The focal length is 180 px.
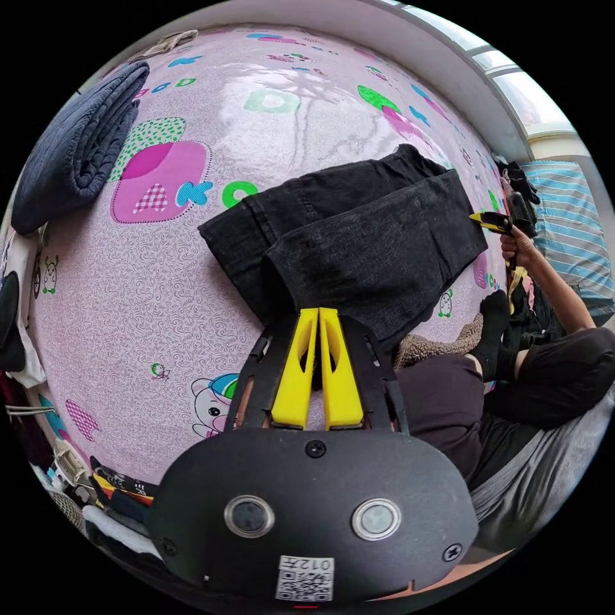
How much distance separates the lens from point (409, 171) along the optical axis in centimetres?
21.9

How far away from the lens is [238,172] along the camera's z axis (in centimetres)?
16.7

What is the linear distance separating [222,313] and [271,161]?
194mm

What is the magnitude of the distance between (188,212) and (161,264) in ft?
0.213

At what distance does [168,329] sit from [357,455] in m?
0.206

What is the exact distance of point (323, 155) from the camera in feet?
0.641

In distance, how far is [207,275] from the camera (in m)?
0.171

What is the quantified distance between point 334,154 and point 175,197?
0.723 ft

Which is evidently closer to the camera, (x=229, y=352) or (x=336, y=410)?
(x=336, y=410)

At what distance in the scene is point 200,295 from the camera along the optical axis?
6.70 inches

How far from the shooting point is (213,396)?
0.179 meters

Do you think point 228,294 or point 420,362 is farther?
point 420,362

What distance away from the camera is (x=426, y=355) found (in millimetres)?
228

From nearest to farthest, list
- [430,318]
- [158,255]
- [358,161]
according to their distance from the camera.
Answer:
[158,255], [358,161], [430,318]

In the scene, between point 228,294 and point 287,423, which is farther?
point 228,294

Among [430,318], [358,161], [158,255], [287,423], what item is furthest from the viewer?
[430,318]

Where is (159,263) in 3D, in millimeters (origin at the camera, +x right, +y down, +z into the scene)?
(-162, -52, 151)

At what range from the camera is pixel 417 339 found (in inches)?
9.13

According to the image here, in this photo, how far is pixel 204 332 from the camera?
0.174 meters

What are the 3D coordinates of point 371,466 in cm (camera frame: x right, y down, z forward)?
(1.9, 4.6, 4.0)

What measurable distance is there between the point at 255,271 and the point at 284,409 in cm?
13.2

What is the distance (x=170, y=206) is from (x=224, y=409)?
24.5cm

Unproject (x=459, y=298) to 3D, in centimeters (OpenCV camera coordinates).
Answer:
(32.5, -2.9, 31.0)
